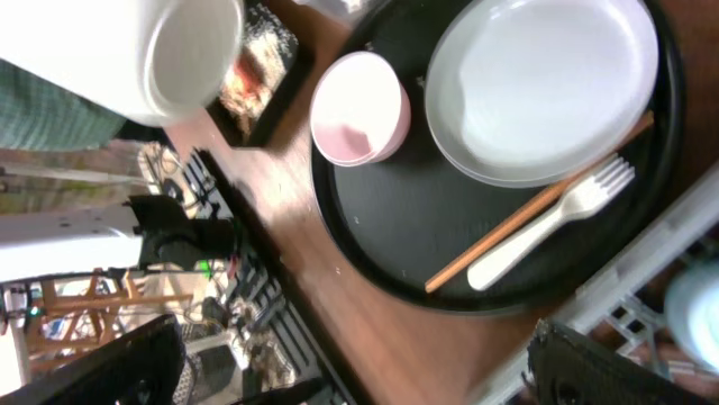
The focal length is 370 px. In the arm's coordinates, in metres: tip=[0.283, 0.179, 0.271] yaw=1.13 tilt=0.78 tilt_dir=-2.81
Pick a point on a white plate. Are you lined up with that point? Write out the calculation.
White plate: pixel (543, 73)
Spot straight below the gripper: (537, 268)
Error right in the picture: about 0.013 m
Error up in the picture: about 0.174 m
Picture right, in the arm's axes = (cos(yaw), sin(yaw)) = (cos(1.13), sin(1.13)) = (0.427, 0.904)
Picture up, in the arm's axes = (-sin(yaw), cos(yaw)) = (-0.904, 0.427)
Move = error right * picture right + error up * picture up = 0.013 * (0.427, 0.904) + 0.174 * (-0.904, 0.427) = (-0.152, 0.086) m
Goal = tip + move = (0.283, 0.179) + (-0.152, 0.086) = (0.131, 0.265) m
Distance to move = sqrt((-0.152)^2 + 0.086^2) = 0.175 m
Lined up (within 0.02 m)? 0.175 >= 0.02, so no
